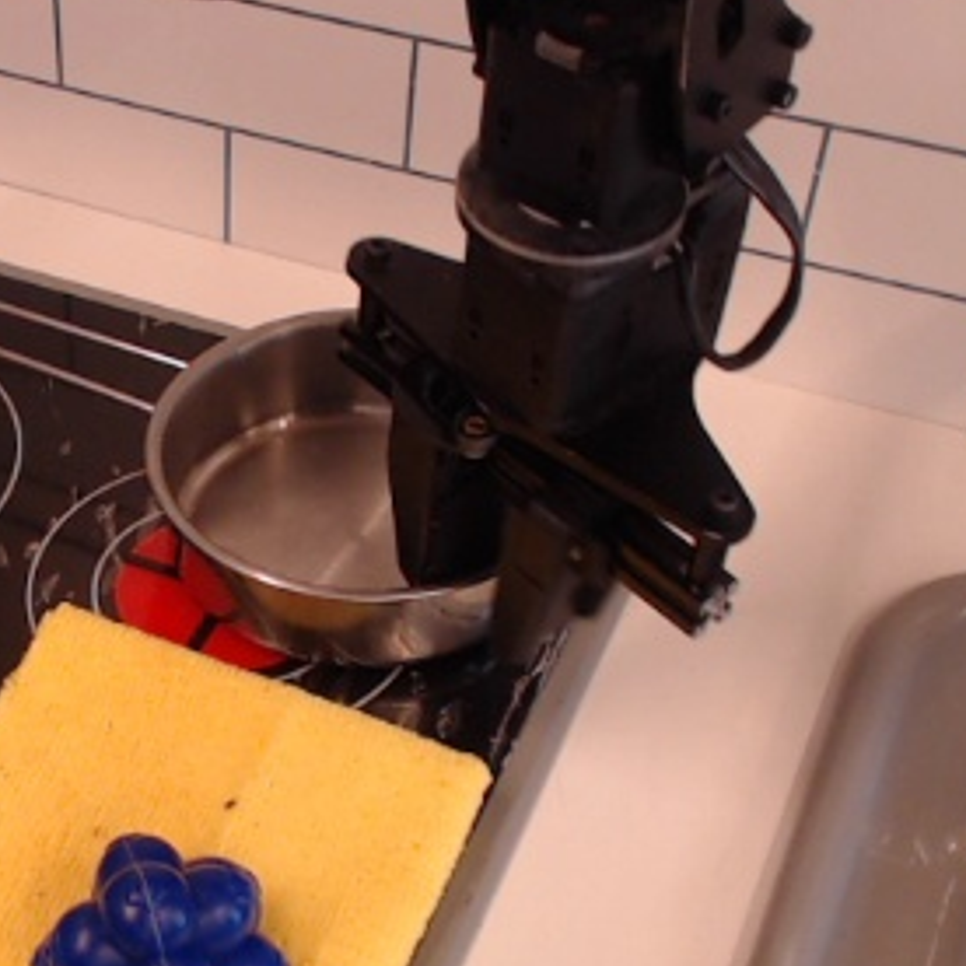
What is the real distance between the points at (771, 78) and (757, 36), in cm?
1.7
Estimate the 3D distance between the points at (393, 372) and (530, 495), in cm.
4.1
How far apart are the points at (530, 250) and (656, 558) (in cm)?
7.0
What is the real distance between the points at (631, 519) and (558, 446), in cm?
2.3
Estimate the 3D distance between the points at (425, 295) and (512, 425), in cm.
3.7
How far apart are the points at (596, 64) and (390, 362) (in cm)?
10.8
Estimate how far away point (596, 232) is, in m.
0.36
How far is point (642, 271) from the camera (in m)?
0.38
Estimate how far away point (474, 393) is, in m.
0.41
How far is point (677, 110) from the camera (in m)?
0.34
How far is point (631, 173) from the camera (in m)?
0.36
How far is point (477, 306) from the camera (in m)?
0.40
